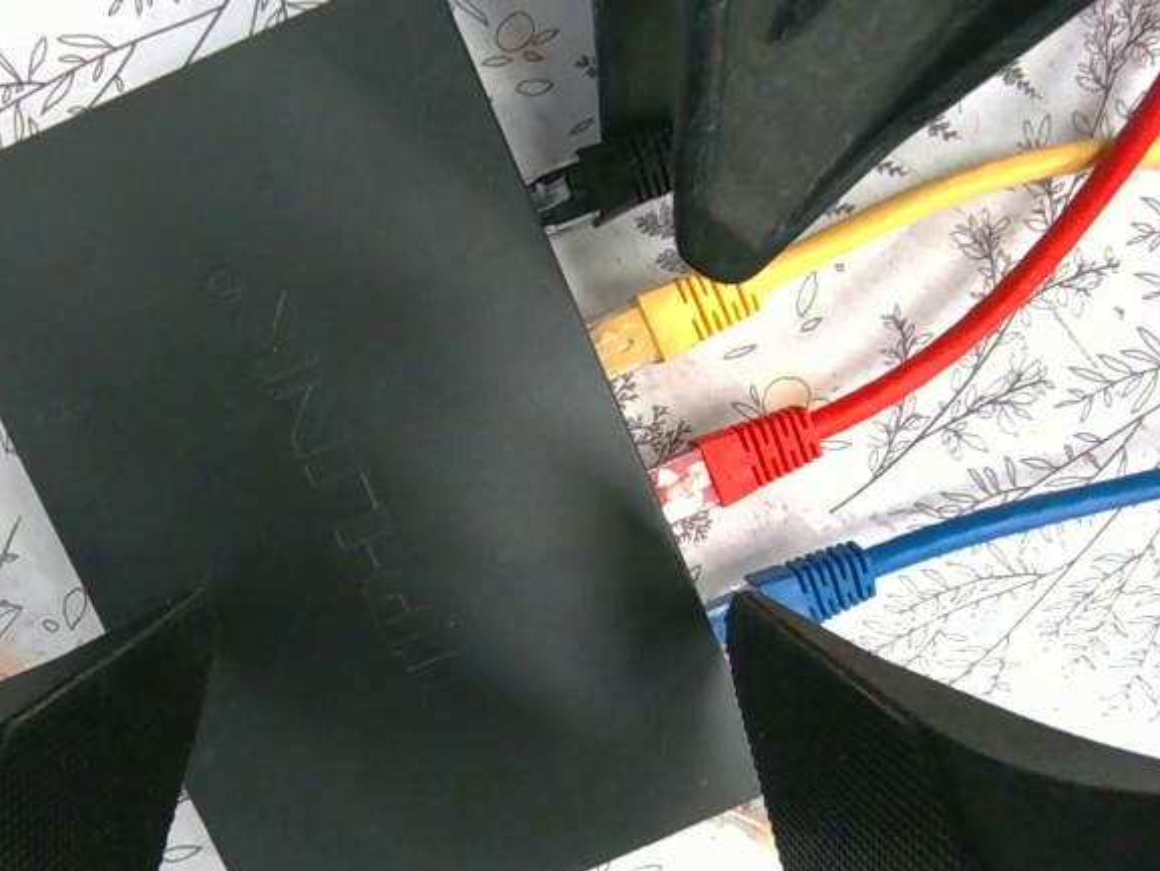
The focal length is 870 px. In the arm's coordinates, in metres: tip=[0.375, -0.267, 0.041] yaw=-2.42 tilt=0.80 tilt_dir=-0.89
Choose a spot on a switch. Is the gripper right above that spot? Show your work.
Switch: pixel (312, 463)
Spot straight below the gripper: (473, 596)
Gap right in the picture ≈ -0.028 m
Gap up in the picture ≈ 0.024 m
Picture right, in the arm's axes = (cos(yaw), sin(yaw)) = (cos(-2.42), sin(-2.42)) = (-0.751, -0.661)
Picture up, in the arm's axes = (-sin(yaw), cos(yaw)) = (0.661, -0.751)
Move = gap right * picture right + gap up * picture up = -0.028 * (-0.751, -0.661) + 0.024 * (0.661, -0.751) = (0.037, 0.000) m
Target = tip + move = (0.375, -0.267) + (0.037, 0.000) = (0.412, -0.267) m
Distance to move = sqrt(0.037^2 + 0.000^2) = 0.037 m
Lined up (within 0.02 m)? 0.037 >= 0.02, so no
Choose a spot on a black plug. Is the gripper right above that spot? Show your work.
Black plug: pixel (594, 182)
Spot straight below the gripper: (473, 596)
Gap right in the picture ≈ 0.022 m
Gap up in the picture ≈ 0.075 m
Picture right, in the arm's axes = (cos(yaw), sin(yaw)) = (cos(-2.42), sin(-2.42)) = (-0.751, -0.661)
Picture up, in the arm's axes = (-sin(yaw), cos(yaw)) = (0.661, -0.751)
Move = gap right * picture right + gap up * picture up = 0.022 * (-0.751, -0.661) + 0.075 * (0.661, -0.751) = (0.033, -0.071) m
Target = tip + move = (0.375, -0.267) + (0.033, -0.071) = (0.408, -0.338) m
Distance to move = sqrt(0.033^2 + (-0.071)^2) = 0.078 m
Lined up (within 0.02 m)? 0.078 >= 0.02, so no
